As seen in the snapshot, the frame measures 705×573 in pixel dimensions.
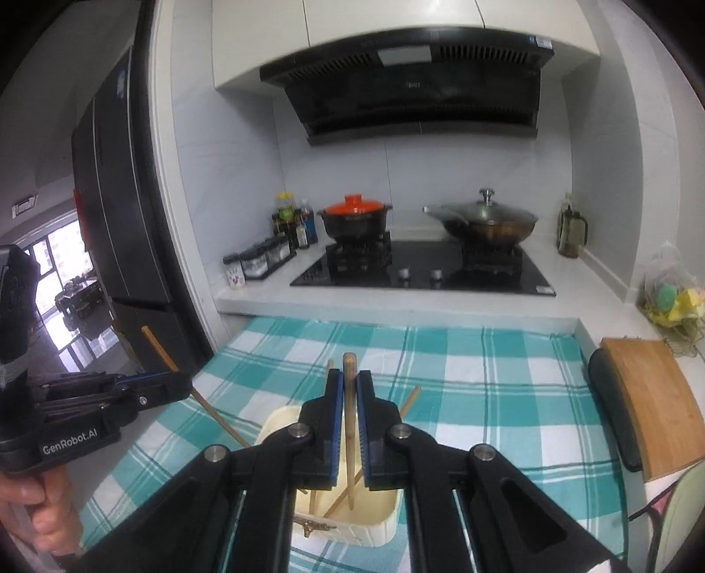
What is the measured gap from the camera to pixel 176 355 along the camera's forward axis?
964 millimetres

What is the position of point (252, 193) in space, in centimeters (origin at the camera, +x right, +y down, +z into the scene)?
(-35.9, -41.9, 91.5)

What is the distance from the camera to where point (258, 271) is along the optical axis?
847 mm

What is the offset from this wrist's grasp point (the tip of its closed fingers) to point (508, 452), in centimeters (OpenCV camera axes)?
(23.0, 17.6, 16.8)

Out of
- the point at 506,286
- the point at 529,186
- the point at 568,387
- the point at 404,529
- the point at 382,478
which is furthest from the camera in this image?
the point at 529,186

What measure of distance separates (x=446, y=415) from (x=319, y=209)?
996mm

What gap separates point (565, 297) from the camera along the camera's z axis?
0.519 meters

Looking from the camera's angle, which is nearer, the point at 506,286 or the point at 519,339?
the point at 519,339

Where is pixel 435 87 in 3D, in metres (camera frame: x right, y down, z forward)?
(0.276, -0.686, 0.615)

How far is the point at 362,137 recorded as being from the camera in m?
0.858

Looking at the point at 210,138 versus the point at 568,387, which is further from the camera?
the point at 210,138

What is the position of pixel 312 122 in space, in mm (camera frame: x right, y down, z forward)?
(-129, -664, 823)

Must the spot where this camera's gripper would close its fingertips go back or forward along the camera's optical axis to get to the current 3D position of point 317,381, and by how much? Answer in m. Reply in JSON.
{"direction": "forward", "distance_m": 0.371}

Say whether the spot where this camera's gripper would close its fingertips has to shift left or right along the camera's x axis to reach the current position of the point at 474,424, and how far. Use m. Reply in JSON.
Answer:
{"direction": "right", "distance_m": 0.195}

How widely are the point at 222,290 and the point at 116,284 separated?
2.450 ft

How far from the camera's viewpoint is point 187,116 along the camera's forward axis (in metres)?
0.560

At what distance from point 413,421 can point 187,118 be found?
0.958 meters

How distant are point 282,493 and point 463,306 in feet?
1.887

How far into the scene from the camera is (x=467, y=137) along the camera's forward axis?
31.25 inches

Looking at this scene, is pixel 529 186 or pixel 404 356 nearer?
pixel 404 356

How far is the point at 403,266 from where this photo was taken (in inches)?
30.77

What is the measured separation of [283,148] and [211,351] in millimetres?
888

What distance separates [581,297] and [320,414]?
0.740 meters

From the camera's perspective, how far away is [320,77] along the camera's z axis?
2.124 ft

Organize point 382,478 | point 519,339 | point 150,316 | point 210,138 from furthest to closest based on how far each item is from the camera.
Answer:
point 150,316
point 210,138
point 519,339
point 382,478

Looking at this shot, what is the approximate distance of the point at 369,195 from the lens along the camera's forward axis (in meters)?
1.037

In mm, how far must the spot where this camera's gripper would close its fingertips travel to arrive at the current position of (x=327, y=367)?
415
